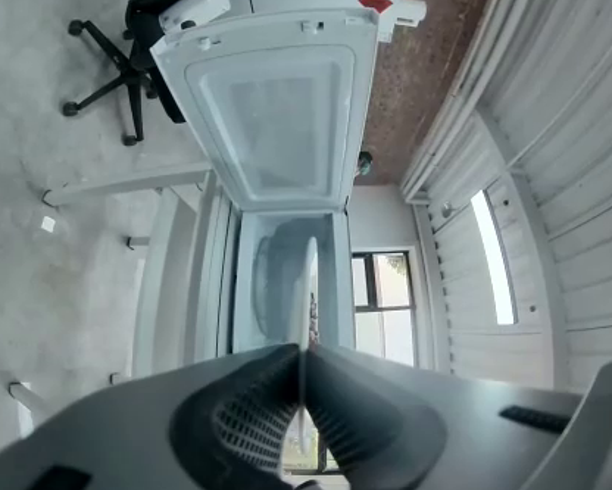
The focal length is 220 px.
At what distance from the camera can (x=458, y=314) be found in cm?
232.7

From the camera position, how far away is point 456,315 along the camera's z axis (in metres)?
2.352

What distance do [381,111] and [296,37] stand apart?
7.644 ft

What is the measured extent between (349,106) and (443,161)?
117.27 inches

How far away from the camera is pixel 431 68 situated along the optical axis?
1512 mm

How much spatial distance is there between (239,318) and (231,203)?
0.226 metres

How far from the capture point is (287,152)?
30.4 cm

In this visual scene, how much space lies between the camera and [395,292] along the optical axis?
2.959 m

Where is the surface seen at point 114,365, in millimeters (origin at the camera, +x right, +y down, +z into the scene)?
(-834, 542, 716)

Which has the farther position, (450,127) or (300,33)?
(450,127)

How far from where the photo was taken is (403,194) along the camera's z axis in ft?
10.053

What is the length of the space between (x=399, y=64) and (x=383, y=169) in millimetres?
1490

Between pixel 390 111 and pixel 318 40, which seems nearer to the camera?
pixel 318 40

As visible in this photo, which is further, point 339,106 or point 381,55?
point 381,55

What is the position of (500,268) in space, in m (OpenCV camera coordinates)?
(1.420, 0.183, 1.324)

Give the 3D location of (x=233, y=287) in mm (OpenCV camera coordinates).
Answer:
(-143, 85, 419)

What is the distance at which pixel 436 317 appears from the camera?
255.4cm

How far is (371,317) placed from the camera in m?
2.880

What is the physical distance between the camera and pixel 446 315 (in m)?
2.550

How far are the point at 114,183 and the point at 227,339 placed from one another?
1.643 ft

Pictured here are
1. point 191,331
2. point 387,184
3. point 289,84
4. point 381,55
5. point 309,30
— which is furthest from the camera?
point 387,184

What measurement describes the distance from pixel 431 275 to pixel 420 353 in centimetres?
106.0

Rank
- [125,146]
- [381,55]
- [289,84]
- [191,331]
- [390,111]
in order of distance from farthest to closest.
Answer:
[390,111] > [381,55] > [125,146] > [191,331] > [289,84]
